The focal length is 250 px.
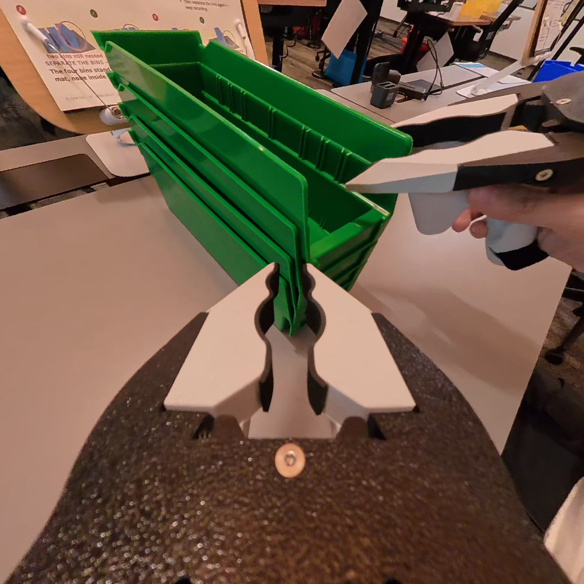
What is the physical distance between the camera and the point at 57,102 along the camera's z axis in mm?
268

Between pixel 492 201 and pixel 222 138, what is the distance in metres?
0.173

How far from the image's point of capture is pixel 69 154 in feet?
1.352

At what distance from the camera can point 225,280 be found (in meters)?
0.303

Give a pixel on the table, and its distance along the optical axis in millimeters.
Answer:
(95, 284), 279 millimeters

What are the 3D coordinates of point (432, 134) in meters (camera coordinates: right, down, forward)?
(0.100, -0.112, 0.174)

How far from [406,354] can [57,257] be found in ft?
1.274

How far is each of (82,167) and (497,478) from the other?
22.40 inches

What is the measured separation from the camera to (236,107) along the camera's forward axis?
26.9 cm

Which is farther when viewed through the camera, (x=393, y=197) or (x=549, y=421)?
(x=549, y=421)

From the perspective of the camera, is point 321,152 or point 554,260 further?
point 554,260

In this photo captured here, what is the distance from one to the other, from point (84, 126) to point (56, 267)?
0.567 feet

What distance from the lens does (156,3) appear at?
0.985ft

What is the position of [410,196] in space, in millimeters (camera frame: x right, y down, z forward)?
(78, -63, 161)

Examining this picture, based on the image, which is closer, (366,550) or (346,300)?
(366,550)

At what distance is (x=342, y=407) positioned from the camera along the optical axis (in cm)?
6.8

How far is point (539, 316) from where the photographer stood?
33.0 centimetres

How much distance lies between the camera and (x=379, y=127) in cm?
17.3
